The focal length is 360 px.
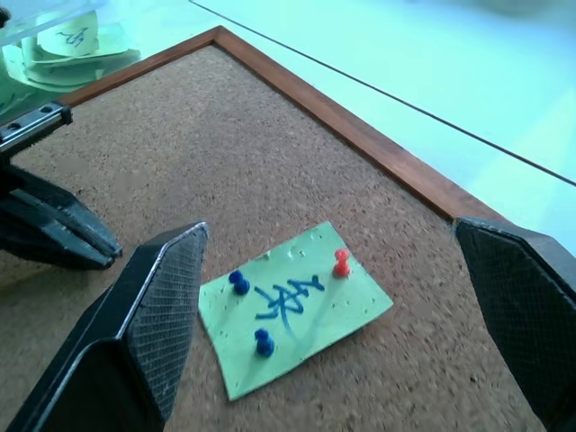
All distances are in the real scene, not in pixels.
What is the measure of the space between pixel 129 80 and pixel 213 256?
0.630 feet

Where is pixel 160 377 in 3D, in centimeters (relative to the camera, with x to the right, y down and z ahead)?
(-2.4, 3.1, 6.8)

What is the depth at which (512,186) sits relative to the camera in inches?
6.88

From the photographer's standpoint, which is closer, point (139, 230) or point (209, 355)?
point (209, 355)

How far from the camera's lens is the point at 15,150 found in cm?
15.1

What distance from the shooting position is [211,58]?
0.944ft

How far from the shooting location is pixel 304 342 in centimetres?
14.2

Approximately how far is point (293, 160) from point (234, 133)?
0.157 feet

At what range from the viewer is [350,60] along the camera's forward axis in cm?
25.8

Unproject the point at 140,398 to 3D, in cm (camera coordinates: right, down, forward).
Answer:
(-2.6, 3.3, 6.4)

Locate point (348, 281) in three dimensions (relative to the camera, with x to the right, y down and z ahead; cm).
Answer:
(2.9, 2.9, 15.6)

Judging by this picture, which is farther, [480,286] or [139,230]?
[139,230]

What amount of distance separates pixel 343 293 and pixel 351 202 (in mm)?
52

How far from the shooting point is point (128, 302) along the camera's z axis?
6.3 centimetres

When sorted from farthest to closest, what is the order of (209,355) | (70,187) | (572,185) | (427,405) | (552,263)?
(70,187) → (572,185) → (209,355) → (427,405) → (552,263)

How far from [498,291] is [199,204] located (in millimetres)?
152

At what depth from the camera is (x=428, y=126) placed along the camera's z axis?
8.20 inches

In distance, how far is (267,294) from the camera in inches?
6.25

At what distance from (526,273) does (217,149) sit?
183 mm

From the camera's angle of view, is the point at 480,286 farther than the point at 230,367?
No

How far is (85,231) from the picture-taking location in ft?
0.538

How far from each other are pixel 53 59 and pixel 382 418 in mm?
343

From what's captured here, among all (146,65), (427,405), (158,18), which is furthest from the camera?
(158,18)
